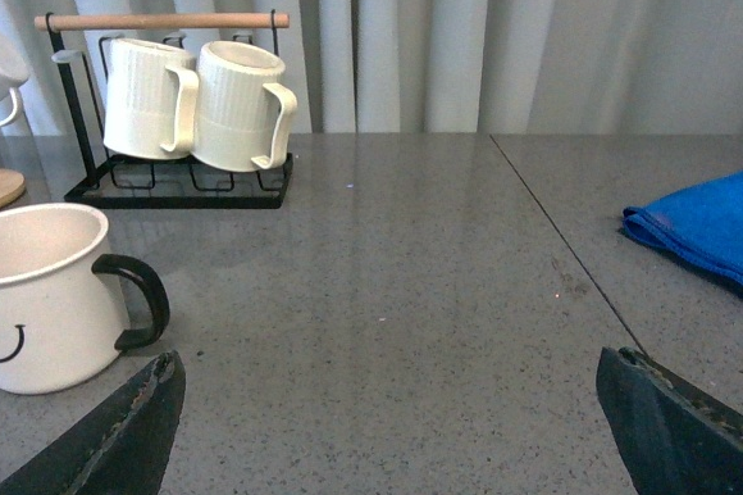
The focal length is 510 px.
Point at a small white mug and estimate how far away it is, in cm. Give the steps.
Position in the image: (151, 80)
Edges: (147, 157), (154, 42)
Apparent span = sqrt((154 - 147)^2 + (157 - 42)^2) = 115 px
Actual span: about 10.4 cm
Depth = focal length * actual span / apparent span = 510 * 10.4 / 115 = 46.1 cm
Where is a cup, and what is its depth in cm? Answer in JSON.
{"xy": [30, 286], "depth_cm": 26.5}
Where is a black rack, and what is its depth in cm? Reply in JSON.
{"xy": [126, 182], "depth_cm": 59.3}
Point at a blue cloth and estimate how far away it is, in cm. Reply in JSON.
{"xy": [696, 222], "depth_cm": 43.8}
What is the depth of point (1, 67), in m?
0.49
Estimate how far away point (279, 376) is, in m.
0.32
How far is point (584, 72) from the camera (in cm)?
72.3
